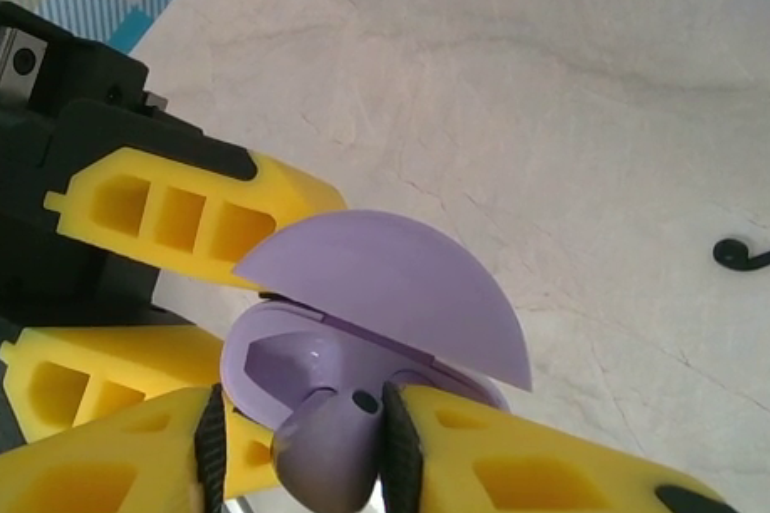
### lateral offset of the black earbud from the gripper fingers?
22.7cm right.

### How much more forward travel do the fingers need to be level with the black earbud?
20.9cm.

